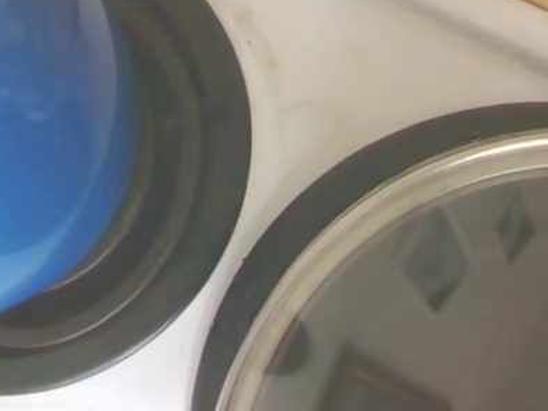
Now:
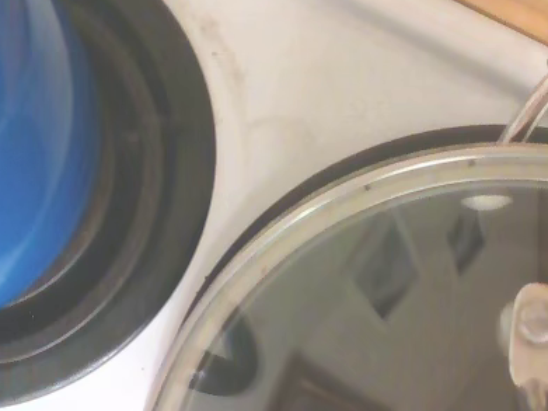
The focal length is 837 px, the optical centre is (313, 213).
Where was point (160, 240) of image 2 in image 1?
[198, 222]
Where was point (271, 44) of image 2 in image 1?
[304, 30]
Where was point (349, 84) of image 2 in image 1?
[382, 67]
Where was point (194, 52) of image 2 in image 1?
[229, 39]
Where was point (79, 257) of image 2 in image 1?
[119, 240]
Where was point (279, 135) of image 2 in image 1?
[314, 118]
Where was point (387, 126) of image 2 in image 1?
[421, 107]
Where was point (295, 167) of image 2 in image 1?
[330, 149]
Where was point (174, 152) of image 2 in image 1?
[211, 136]
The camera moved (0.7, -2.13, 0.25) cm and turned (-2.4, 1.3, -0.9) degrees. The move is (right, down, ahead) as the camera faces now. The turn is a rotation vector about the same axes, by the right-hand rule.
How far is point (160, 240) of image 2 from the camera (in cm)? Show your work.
Match in image 1: (198, 222)
Lens distortion: small
Without the rotation = (198, 222) rotated by (2.4, -1.3, 0.9) degrees = (179, 185)
Disparity in y = 185 - 240 = -55 px
Pixels from centre = 185 - 213 = -28 px
Depth = (focal length * move down - pixels from centre * move ahead) / disparity = (837 * (-2.13) - (-28) * 0.25) / (-55) = (-1782.81 - (-7)) / (-55) = -1775.81 / (-55) = 32.3 cm
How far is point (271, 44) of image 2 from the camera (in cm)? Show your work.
Match in image 1: (304, 30)
Lens distortion: small
Without the rotation = (304, 30) rotated by (2.4, -1.3, 0.9) degrees = (288, -7)
Disparity in y = -7 - 44 = -51 px
Pixels from centre = -7 - 213 = -220 px
Depth = (focal length * move down - pixels from centre * move ahead) / disparity = (837 * (-2.13) - (-220) * 0.25) / (-51) = (-1782.81 - (-55)) / (-51) = -1727.81 / (-51) = 33.9 cm
